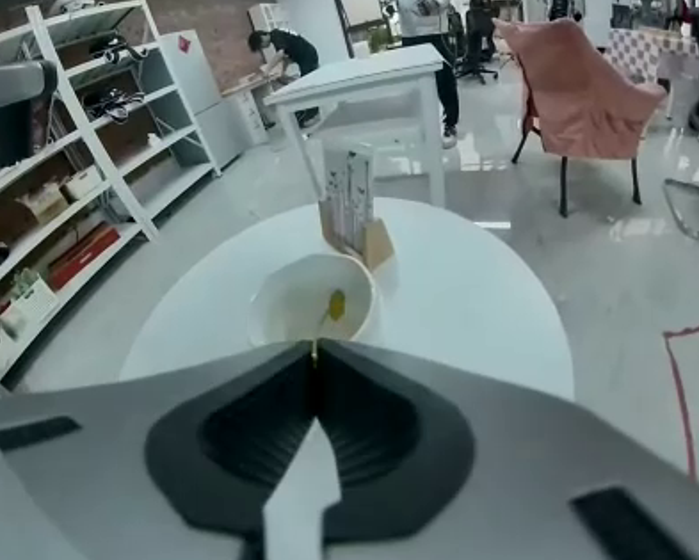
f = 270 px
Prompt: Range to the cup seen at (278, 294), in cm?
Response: 22.9 cm

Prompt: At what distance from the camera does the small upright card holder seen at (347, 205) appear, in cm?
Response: 29.8 cm

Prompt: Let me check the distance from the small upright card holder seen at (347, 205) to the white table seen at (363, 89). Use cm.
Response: 56.6 cm

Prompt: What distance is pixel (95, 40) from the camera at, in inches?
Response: 41.0 in

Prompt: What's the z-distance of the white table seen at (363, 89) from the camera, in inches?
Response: 25.0 in

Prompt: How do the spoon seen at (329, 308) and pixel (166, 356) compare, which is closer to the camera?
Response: the spoon seen at (329, 308)

